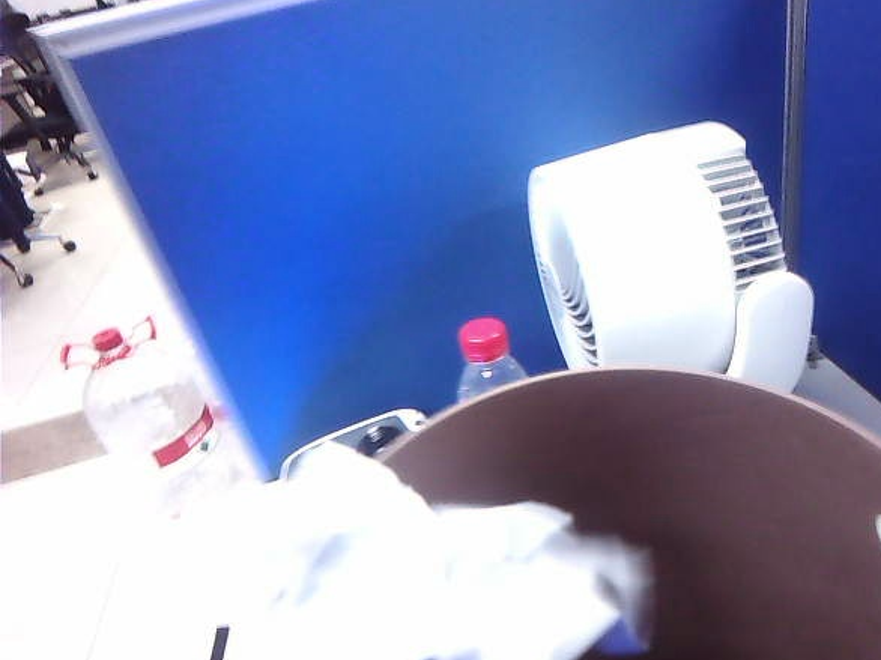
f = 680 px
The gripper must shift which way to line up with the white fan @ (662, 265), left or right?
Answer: Right, as far as I can tell.
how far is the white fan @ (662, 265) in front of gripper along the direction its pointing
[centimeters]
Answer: Approx. 33.3 cm.
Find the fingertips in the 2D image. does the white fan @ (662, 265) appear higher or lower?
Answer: In the 2D image, the white fan @ (662, 265) appears higher than the fingertips.
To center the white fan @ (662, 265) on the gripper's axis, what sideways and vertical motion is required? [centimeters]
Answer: The gripper should go 11.4 cm right and 12.7 cm down.
